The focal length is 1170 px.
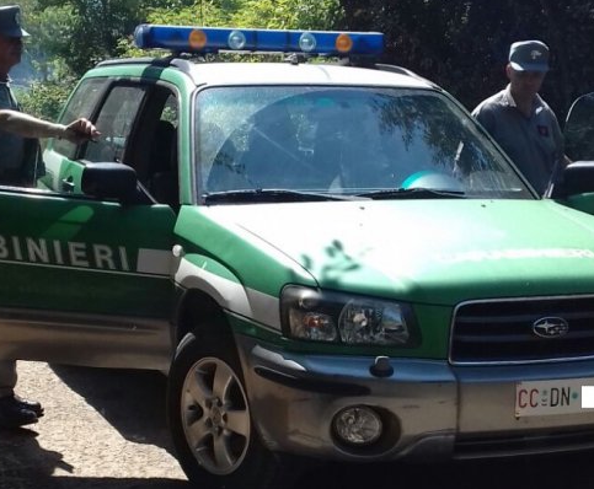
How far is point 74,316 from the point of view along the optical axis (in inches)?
202

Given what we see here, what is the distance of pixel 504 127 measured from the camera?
6.78 meters

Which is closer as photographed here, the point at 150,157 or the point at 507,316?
the point at 507,316

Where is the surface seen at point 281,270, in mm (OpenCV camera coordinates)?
(-58, 95, 4215)

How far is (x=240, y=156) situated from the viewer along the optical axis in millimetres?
5203

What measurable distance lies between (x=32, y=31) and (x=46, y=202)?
3137 cm

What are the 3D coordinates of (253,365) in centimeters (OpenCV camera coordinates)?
(-16, 44, 428)

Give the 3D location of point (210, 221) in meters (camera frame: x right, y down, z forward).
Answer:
(-0.35, -0.09, 4.76)

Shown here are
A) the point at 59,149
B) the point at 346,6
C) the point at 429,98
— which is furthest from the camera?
the point at 346,6

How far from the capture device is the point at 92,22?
24.0 metres

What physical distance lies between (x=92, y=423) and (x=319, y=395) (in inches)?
88.0

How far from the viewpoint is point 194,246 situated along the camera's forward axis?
4.82 m

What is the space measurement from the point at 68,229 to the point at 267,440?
1.44 meters

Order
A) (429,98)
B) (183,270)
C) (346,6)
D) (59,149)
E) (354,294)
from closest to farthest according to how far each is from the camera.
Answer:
1. (354,294)
2. (183,270)
3. (429,98)
4. (59,149)
5. (346,6)

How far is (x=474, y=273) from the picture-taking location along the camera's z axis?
4.20 metres

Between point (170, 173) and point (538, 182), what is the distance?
226cm

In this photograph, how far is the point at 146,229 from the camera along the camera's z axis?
5.07 metres

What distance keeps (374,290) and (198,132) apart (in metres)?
1.54

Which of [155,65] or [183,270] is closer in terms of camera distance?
[183,270]

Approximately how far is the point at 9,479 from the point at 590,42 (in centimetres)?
669

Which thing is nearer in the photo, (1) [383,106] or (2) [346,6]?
(1) [383,106]

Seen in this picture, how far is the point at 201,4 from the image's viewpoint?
1818cm

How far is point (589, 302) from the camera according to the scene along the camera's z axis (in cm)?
433
